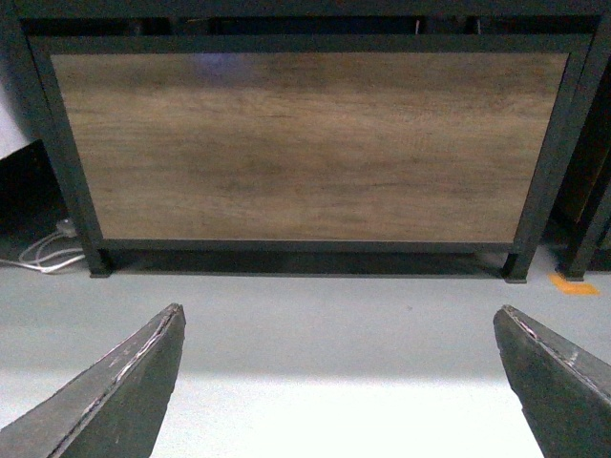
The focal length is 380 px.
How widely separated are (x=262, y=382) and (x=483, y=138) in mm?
633

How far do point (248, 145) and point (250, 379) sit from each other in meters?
0.452

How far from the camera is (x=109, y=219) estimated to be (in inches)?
34.22

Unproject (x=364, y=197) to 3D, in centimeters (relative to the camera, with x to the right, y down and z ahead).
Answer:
(12.7, -7.9, 81.9)

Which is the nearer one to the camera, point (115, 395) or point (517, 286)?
point (115, 395)

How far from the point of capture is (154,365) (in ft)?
0.269

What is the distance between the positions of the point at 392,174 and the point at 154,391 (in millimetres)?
754

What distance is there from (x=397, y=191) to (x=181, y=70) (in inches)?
19.13

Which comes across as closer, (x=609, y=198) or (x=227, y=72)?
(x=227, y=72)

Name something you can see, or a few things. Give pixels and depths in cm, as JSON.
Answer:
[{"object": "wood panel", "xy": [305, 143], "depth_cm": 76.0}]

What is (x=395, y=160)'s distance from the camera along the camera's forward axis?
2.538 ft

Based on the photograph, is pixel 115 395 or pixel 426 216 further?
pixel 426 216

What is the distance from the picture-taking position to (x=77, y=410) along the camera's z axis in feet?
0.208

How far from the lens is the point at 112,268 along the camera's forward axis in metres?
0.984

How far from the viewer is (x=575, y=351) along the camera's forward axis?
7.8 centimetres

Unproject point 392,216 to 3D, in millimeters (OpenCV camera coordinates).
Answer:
(195, -39, 843)

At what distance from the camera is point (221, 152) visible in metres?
0.772

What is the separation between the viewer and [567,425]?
76 mm
